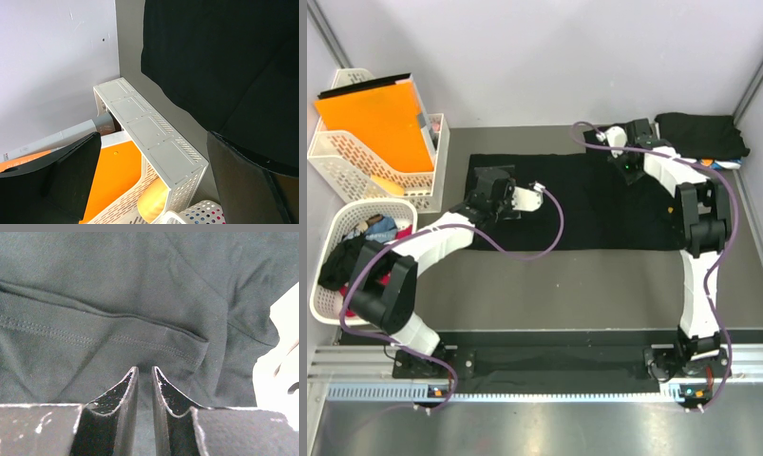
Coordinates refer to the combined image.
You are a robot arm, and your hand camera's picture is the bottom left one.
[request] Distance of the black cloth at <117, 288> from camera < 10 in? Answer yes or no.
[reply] yes
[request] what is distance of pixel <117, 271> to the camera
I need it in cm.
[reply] 13.2
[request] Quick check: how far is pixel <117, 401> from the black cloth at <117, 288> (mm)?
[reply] 88
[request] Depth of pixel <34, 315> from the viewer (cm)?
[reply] 12.5
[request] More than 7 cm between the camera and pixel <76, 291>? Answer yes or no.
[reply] yes
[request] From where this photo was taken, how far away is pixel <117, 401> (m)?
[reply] 0.080
